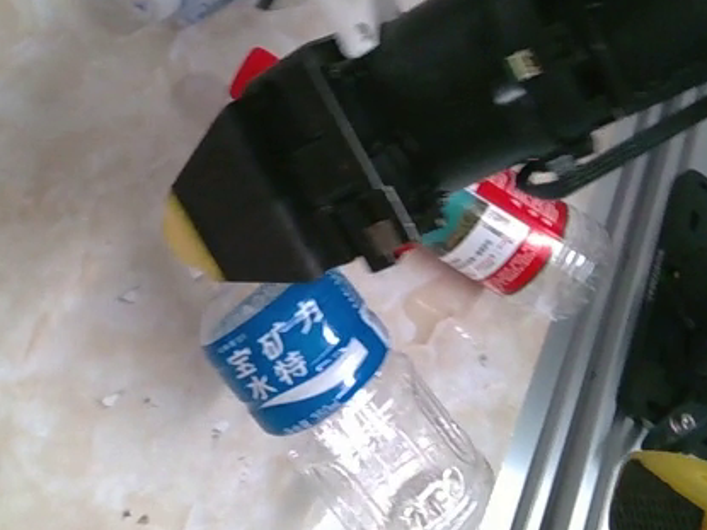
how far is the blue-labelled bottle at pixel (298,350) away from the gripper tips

14.4 centimeters

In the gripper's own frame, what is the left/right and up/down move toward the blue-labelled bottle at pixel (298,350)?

right: 0.7 centimeters, then down: 6.9 centimeters

